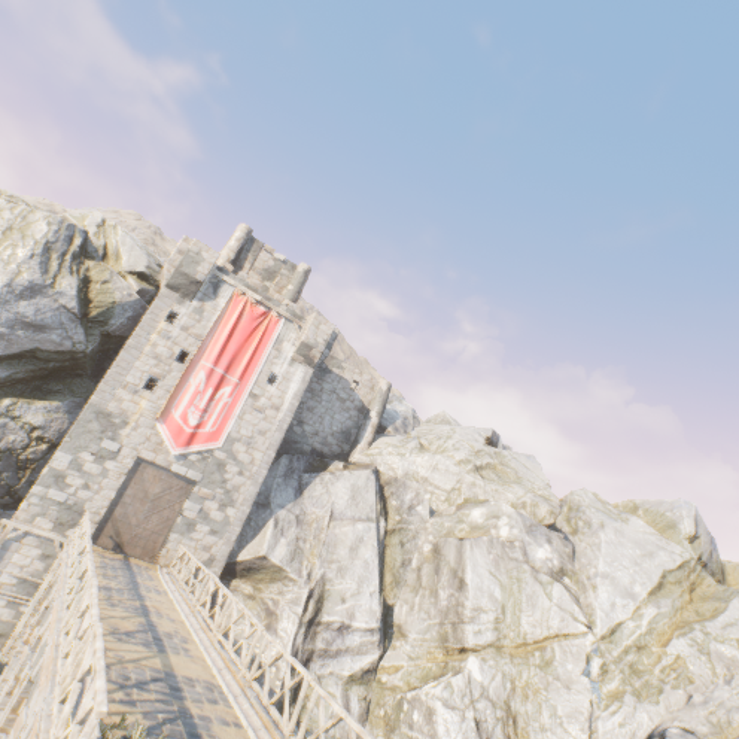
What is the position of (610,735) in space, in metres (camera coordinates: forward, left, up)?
(18.26, -9.01, -13.60)

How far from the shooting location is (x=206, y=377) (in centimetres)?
2450

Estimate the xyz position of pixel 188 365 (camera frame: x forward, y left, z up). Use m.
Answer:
(24.34, 9.04, 0.23)

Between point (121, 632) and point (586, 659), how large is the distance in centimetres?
1820

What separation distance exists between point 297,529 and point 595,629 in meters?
15.0

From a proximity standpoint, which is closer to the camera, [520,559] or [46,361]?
[46,361]

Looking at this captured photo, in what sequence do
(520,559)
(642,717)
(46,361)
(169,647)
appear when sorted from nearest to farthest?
(169,647) → (642,717) → (46,361) → (520,559)

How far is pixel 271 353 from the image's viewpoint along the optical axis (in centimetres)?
2666

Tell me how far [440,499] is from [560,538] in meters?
7.13

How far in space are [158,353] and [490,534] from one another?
19789 millimetres

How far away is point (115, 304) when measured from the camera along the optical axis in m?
24.9

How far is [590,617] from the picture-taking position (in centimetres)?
2171

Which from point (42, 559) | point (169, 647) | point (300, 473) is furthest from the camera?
point (300, 473)

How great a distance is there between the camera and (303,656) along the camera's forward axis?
75.1 feet

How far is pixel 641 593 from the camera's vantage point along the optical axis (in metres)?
22.4

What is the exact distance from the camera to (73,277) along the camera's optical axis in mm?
23467

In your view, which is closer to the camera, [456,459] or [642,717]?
[642,717]

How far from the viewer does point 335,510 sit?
1092 inches

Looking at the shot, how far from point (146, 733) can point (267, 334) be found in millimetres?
19999

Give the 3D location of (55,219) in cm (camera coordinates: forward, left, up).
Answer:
(2367, 1537, 740)

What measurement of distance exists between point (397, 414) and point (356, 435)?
4405 mm

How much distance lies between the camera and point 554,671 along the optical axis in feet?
67.5

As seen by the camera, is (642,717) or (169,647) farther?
(642,717)
